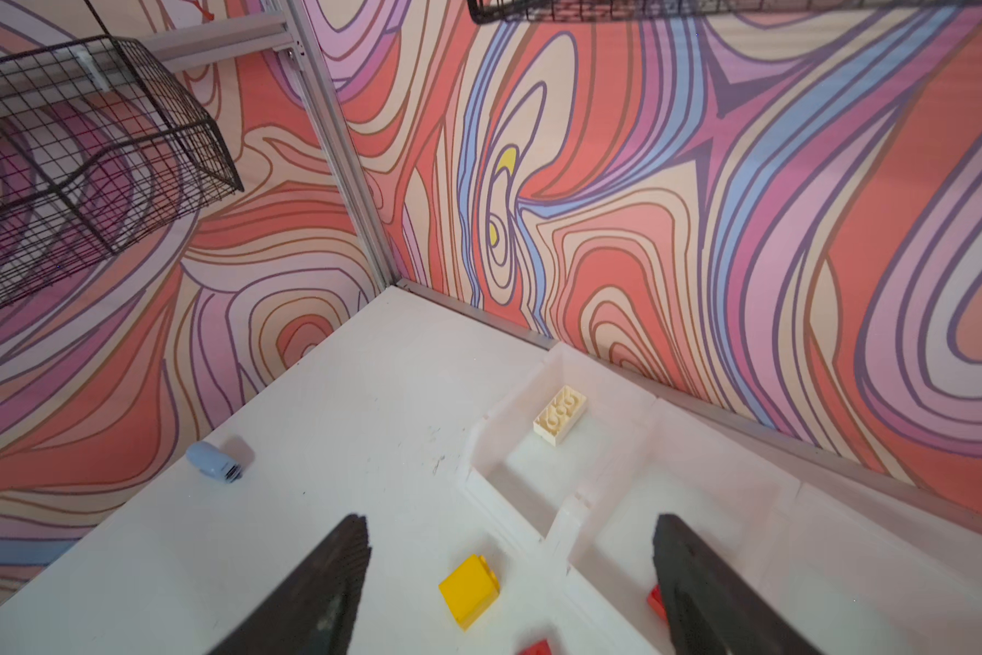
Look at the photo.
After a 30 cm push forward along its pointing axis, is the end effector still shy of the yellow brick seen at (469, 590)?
Nope
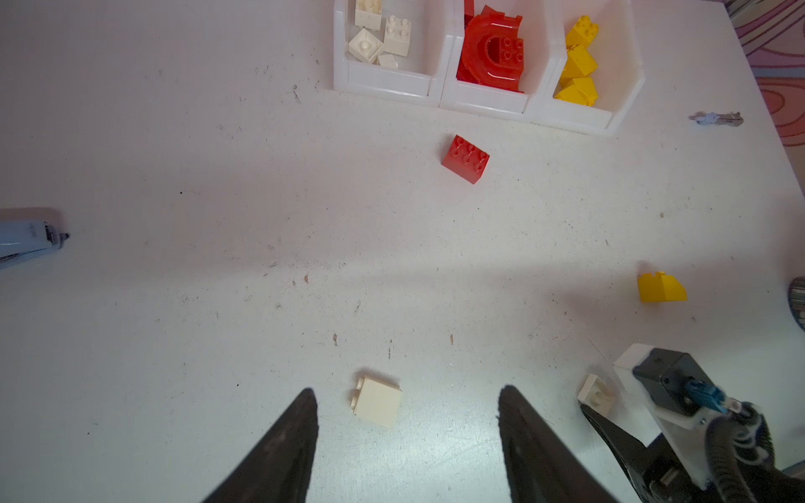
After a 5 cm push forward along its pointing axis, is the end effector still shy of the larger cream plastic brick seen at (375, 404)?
Yep
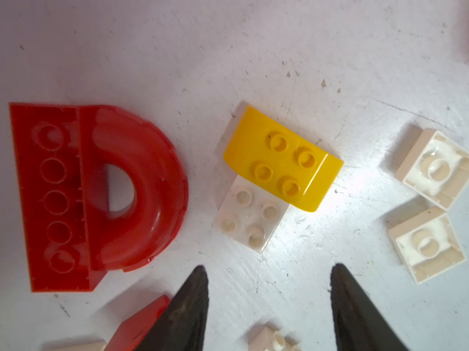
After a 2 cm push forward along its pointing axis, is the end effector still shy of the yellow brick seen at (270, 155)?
Yep
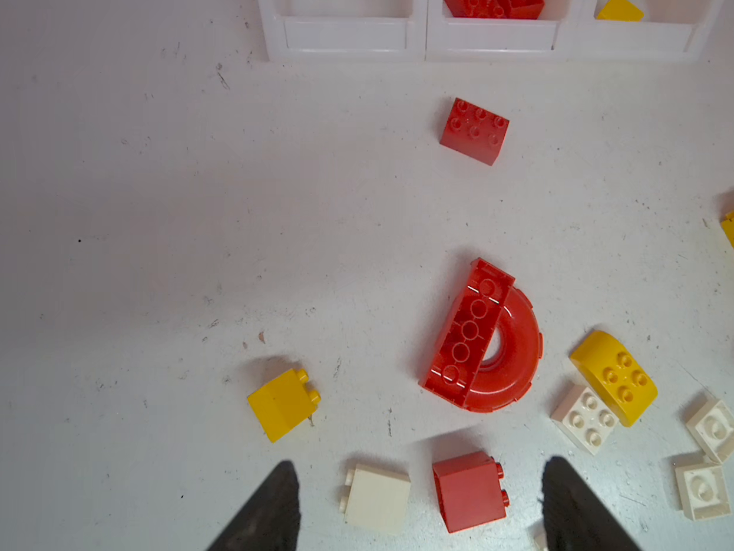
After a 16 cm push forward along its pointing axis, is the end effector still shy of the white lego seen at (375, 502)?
Nope
